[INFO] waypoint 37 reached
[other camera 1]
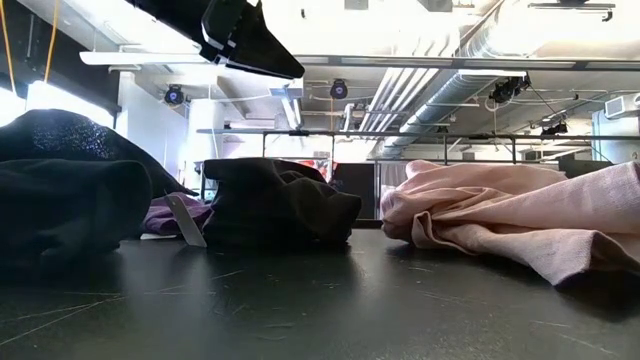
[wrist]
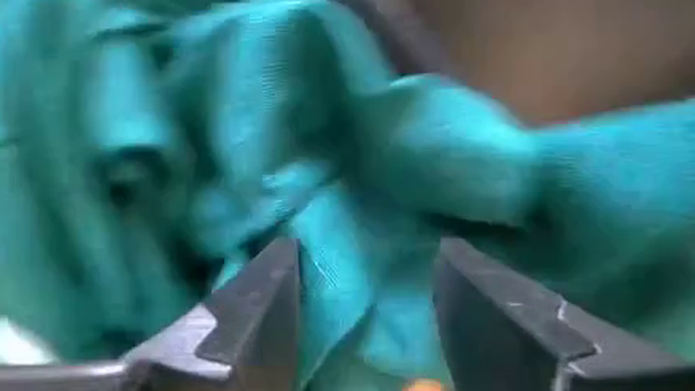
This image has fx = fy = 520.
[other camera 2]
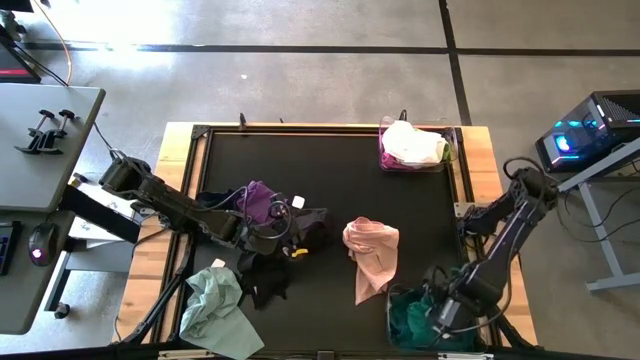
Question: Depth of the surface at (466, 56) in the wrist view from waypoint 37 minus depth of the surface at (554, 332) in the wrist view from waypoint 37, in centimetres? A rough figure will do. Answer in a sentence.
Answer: The surface at (466, 56) in the wrist view from waypoint 37 is farther from the camera than the surface at (554, 332) in the wrist view from waypoint 37 by 13 centimeters.

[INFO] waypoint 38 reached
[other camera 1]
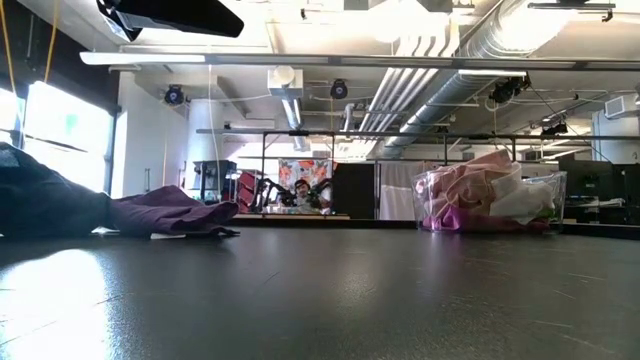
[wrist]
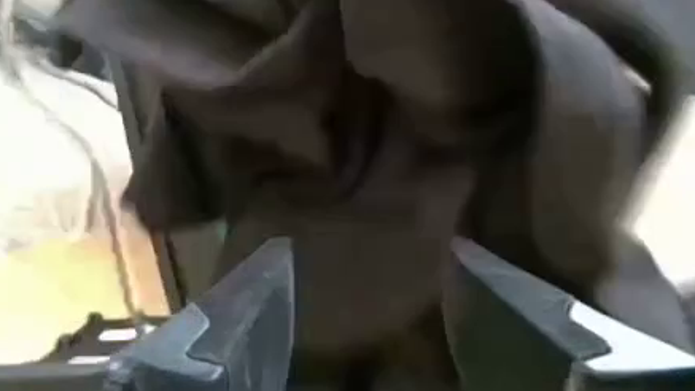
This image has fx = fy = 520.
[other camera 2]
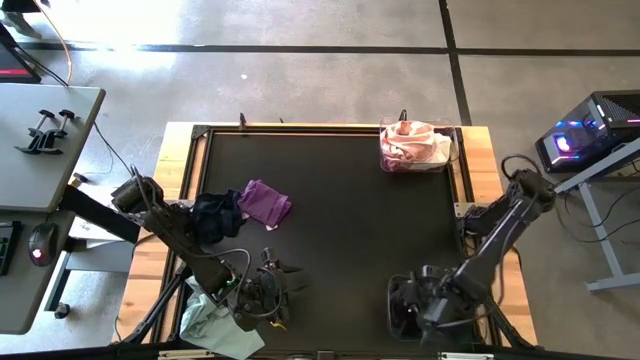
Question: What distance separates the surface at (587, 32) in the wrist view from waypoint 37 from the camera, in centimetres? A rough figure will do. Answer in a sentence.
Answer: The camera is separated from the surface at (587, 32) in the wrist view from waypoint 37 by 19 centimeters.

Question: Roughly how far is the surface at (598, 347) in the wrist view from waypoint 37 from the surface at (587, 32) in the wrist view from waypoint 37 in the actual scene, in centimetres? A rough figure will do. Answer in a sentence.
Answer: The real-world distance between the surface at (598, 347) in the wrist view from waypoint 37 and the surface at (587, 32) in the wrist view from waypoint 37 is approximately 16 centimeters.

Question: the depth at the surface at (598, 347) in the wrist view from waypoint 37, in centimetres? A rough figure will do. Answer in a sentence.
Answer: The image puts the surface at (598, 347) in the wrist view from waypoint 37 at a depth of 6 centimeters.

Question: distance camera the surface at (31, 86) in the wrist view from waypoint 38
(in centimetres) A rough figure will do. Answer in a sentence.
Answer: The surface at (31, 86) in the wrist view from waypoint 38 sits 45 centimeters from the camera.

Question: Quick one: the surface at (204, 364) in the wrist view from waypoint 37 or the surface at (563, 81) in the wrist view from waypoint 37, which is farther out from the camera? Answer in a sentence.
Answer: Of the two, the surface at (563, 81) in the wrist view from waypoint 37 and the surface at (204, 364) in the wrist view from waypoint 37, the farther is the surface at (563, 81) in the wrist view from waypoint 37.

